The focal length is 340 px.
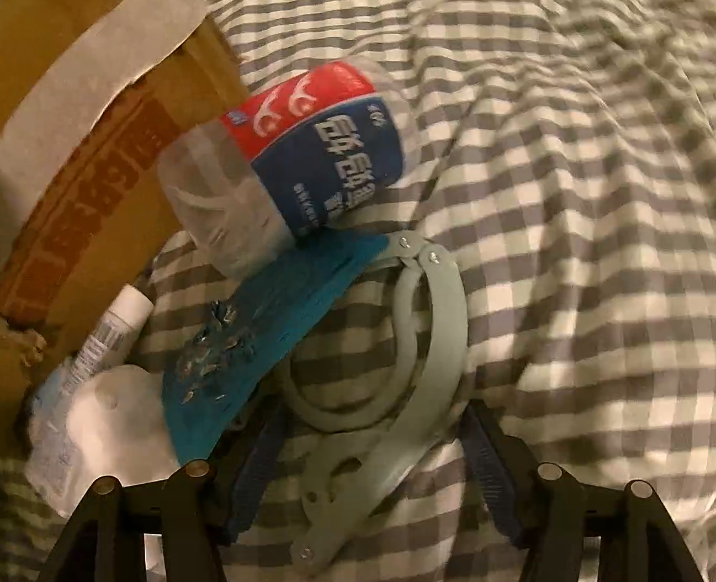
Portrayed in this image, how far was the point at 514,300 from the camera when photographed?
0.10m

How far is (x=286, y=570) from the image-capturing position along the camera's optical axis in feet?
0.29

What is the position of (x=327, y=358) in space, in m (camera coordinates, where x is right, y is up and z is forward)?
(-0.011, -0.023, 0.116)

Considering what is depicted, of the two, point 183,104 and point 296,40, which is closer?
point 183,104

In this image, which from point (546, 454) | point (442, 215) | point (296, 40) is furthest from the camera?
point (296, 40)

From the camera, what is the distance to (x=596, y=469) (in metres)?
0.07

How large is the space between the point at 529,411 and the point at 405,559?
62 mm

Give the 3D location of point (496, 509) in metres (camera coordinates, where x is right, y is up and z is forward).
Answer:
(0.036, -0.056, 0.069)

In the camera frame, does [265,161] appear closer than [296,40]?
Yes

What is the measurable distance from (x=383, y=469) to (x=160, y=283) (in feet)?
0.42

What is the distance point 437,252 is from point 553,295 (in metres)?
0.04

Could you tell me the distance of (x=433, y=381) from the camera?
10.1 cm

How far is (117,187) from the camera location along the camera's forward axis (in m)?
0.11

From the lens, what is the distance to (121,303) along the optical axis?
0.421 feet

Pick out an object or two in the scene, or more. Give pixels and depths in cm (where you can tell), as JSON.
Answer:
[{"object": "box", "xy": [42, 192]}, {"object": "tub", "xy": [307, 159], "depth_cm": 10.5}, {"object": "folded grey-green hanger", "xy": [417, 386]}]

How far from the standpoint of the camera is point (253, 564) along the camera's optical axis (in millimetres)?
91

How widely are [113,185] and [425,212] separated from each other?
12.6 cm

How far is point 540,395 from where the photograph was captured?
0.296 feet
